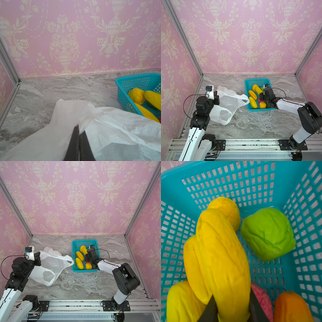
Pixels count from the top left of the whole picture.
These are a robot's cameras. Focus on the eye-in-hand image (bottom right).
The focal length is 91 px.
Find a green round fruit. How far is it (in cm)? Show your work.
Pixel: (268, 233)
Edges: (256, 212), (281, 255)
Apparent size = √((281 − 256)² + (255 − 212)²) = 50 px
Real size ≈ 6.5 cm
Distance from the camera = focal length × real size / apparent size = 91 × 6.5 / 50 = 11.8 cm
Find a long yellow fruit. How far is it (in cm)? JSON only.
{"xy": [222, 258], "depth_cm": 7.3}
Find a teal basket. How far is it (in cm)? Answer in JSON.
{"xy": [229, 178], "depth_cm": 16.1}
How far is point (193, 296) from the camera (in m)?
0.136
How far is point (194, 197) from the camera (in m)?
0.194
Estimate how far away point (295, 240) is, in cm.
12.2
